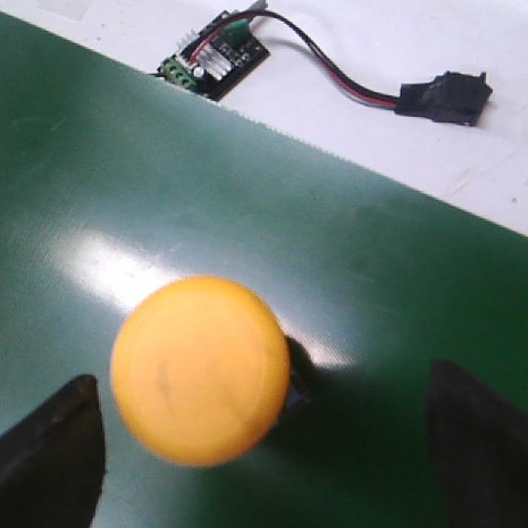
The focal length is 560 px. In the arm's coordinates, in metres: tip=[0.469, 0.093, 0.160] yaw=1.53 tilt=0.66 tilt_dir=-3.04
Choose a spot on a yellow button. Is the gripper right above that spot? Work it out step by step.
Yellow button: pixel (200, 362)
Where the gripper would land: (273, 412)
Error right in the image ≈ -0.013 m
Error up in the image ≈ 0.009 m
Image right, in the arm's axes = (cos(yaw), sin(yaw)) = (cos(1.53), sin(1.53)) = (0.041, 0.999)
Image up, in the arm's axes = (-sin(yaw), cos(yaw)) = (-0.999, 0.041)
Move = error right · image right + error up · image up = -0.013 · (0.041, 0.999) + 0.009 · (-0.999, 0.041) = (-0.010, -0.013) m
New position = tip + move = (0.469, 0.093) + (-0.010, -0.013) = (0.459, 0.080) m
Length of the move = √((-0.010)² + (-0.013)²) = 0.016 m
Lined up (within 0.02 m)? 0.016 < 0.02, so yes
